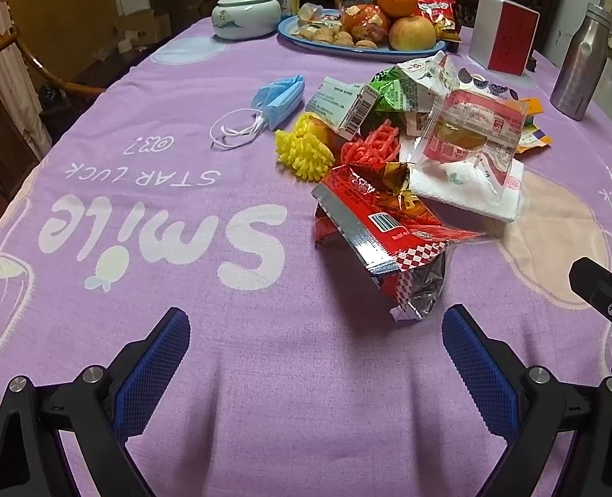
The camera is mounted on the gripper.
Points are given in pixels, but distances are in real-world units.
Q: How far do you reckon the point at (x=398, y=50) is from the point at (x=532, y=112)?
A: 25.6 cm.
Q: Estimate the distance between the camera and the point at (x=314, y=73).
A: 36.8 cm.
Q: Estimate how far from the lens the point at (x=386, y=33) is.
A: 41.5 cm.
Q: Range to the point at (x=532, y=112)?
A: 26.6 cm.
Q: Need depth of the point at (x=398, y=50) from the camera.
A: 41.8 cm.
Q: how much farther is the point at (x=371, y=26) compared to the point at (x=350, y=448)
A: 26.6 cm.
Q: What is the depth value of the point at (x=445, y=170)?
A: 20.8 cm.
